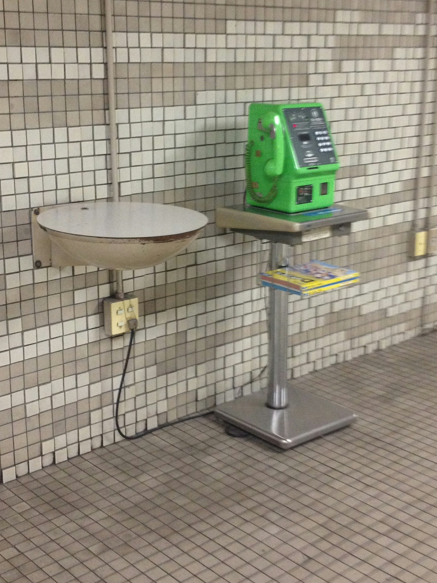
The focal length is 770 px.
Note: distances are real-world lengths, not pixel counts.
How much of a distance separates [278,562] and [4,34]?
187 centimetres

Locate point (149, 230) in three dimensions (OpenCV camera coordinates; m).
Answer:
(-0.20, -0.18, 2.28)

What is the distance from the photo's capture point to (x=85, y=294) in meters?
2.86

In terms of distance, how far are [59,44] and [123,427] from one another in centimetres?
148

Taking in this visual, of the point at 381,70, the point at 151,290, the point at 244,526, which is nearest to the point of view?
the point at 244,526

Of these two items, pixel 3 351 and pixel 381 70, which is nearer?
pixel 3 351

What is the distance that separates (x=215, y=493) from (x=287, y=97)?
5.62ft

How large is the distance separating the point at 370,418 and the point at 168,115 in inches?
59.9

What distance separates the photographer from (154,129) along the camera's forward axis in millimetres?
2913

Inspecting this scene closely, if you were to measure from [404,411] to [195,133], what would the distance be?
1.49 meters

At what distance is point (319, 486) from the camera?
2786 millimetres

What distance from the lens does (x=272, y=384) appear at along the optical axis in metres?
3.21

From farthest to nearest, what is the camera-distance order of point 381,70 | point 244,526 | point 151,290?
point 381,70 → point 151,290 → point 244,526

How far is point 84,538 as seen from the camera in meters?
2.47

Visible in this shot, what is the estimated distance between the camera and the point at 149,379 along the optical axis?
313cm

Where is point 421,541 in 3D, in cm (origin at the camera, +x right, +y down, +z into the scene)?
(64, 78, 249)

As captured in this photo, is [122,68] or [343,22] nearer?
[122,68]

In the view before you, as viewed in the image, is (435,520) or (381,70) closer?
(435,520)

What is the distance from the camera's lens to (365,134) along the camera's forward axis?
3.74m

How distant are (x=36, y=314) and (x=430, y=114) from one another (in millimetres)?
2424

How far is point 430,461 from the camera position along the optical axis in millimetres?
2973

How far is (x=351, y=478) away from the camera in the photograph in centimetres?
284

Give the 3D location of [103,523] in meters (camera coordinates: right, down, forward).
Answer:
(-0.38, 0.75, 2.55)
